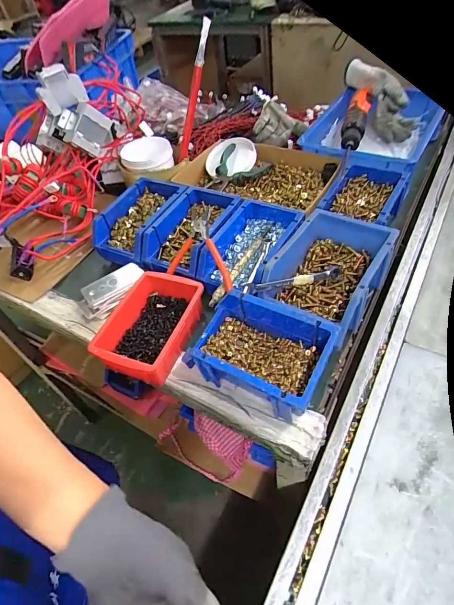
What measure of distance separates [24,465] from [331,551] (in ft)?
0.96

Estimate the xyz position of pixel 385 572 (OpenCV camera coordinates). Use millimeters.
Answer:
(148, 252, 328)

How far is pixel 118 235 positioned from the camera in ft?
1.95

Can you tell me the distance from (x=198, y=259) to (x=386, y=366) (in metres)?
0.29

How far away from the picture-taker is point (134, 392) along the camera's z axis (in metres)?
0.81

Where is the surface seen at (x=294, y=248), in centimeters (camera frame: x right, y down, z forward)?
(9.2, -7.4, 47.9)

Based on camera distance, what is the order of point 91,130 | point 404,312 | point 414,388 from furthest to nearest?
point 91,130 > point 404,312 > point 414,388

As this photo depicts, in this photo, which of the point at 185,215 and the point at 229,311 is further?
the point at 185,215

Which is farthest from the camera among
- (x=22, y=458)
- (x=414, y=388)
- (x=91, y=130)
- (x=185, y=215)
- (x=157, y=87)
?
(x=157, y=87)

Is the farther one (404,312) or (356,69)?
(356,69)

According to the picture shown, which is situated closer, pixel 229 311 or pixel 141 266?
pixel 229 311

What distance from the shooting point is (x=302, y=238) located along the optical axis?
49.1cm

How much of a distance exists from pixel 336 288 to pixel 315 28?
1.35m

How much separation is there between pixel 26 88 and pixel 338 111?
0.79m

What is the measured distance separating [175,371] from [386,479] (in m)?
0.27

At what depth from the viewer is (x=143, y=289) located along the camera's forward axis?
51.1 cm

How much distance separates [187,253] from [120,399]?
0.46 m

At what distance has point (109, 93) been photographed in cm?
68.0

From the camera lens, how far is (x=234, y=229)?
21.71 inches

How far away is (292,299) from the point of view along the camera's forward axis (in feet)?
1.60

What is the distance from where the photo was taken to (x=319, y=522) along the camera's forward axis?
36.4 centimetres

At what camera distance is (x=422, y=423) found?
401mm

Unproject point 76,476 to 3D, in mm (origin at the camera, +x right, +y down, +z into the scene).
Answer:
(-118, 136, 274)
